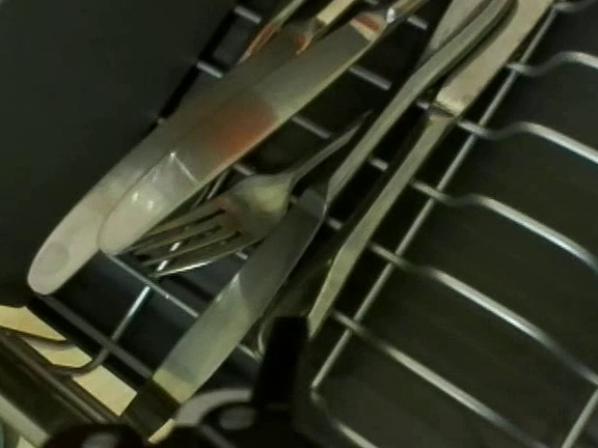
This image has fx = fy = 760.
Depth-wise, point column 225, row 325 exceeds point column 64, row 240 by 4 centimeters.
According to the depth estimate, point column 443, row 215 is 32 centimeters from the camera.
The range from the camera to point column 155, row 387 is 31 centimeters.
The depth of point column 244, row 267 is 31 centimeters.
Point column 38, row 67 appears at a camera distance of 28 centimeters.
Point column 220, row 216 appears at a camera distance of 31 centimeters.
